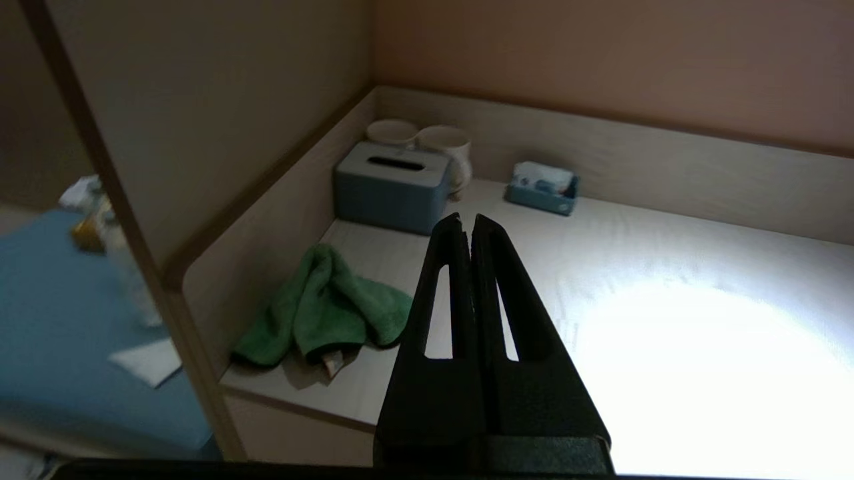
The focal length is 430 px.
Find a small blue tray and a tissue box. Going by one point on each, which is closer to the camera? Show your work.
Small blue tray: pixel (550, 202), depth ≈ 74.3 cm
Tissue box: pixel (392, 179), depth ≈ 62.1 cm
Depths: 62.1 < 74.3
Closer to the camera: tissue box
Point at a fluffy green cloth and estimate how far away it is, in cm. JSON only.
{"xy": [330, 309], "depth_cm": 48.2}
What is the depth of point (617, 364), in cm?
50.5
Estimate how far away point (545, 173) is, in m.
0.743
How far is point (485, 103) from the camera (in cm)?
73.9
